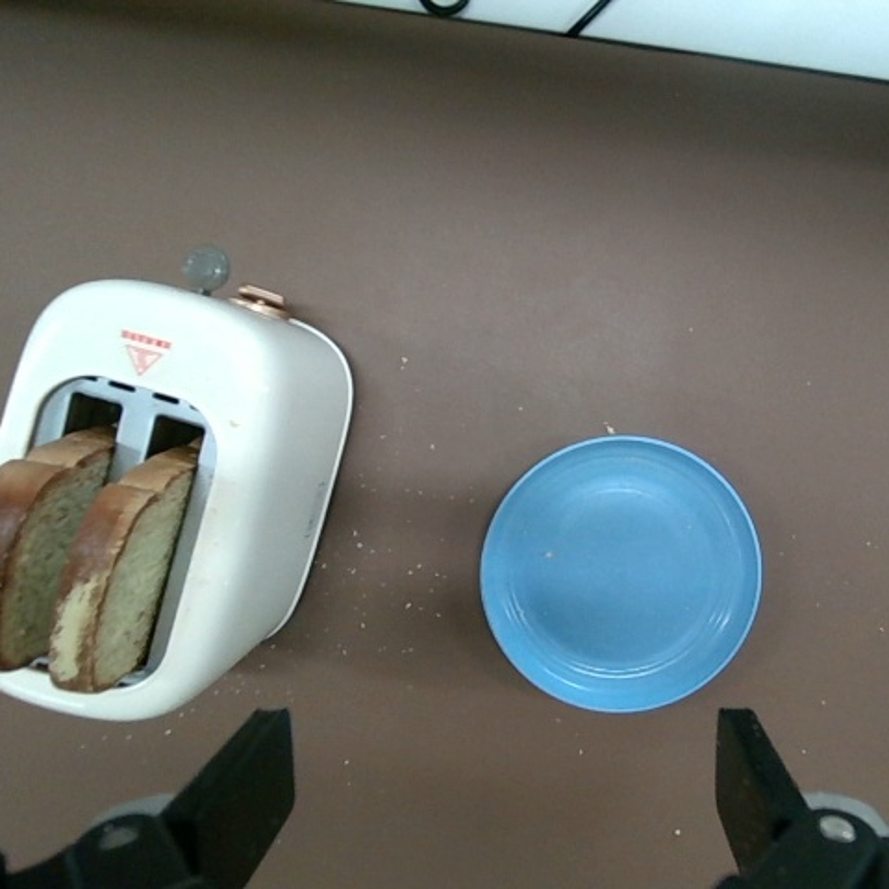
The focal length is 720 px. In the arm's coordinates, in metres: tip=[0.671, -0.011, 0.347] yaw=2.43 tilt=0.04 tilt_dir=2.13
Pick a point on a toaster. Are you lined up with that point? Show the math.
Toaster: at (173, 365)
Where the gripper would land: (518, 494)
Gap right in the image ≈ -0.164 m
Gap up in the image ≈ 0.090 m
Image right, in the arm's axes = (cos(yaw), sin(yaw)) = (cos(2.43), sin(2.43)) = (-0.757, 0.653)
Image up, in the arm's axes = (-sin(yaw), cos(yaw)) = (-0.653, -0.757)
Move = gap right * image right + gap up * image up = -0.164 * (-0.757, 0.653) + 0.090 * (-0.653, -0.757) = (0.065, -0.175) m
Goal = tip + move = (0.671, -0.011) + (0.065, -0.175) = (0.736, -0.186) m
Length of the move = sqrt(0.065^2 + (-0.175)^2) = 0.187 m
Lined up (within 0.02 m)? 0.187 >= 0.02, so no
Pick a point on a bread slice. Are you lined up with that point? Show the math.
Bread slice: at (25, 517)
Where the gripper would land: (518, 494)
Gap right in the image ≈ -0.202 m
Gap up in the image ≈ 0.027 m (measured parallel to the ground, though from here the point appears below the landing spot)
Image right, in the arm's axes = (cos(yaw), sin(yaw)) = (cos(2.43), sin(2.43)) = (-0.757, 0.653)
Image up, in the arm's axes = (-sin(yaw), cos(yaw)) = (-0.653, -0.757)
Move = gap right * image right + gap up * image up = -0.202 * (-0.757, 0.653) + 0.027 * (-0.653, -0.757) = (0.135, -0.152) m
Goal = tip + move = (0.671, -0.011) + (0.135, -0.152) = (0.806, -0.163) m
Length of the move = sqrt(0.135^2 + (-0.152)^2) = 0.203 m
Lined up (within 0.02 m)? 0.203 >= 0.02, so no
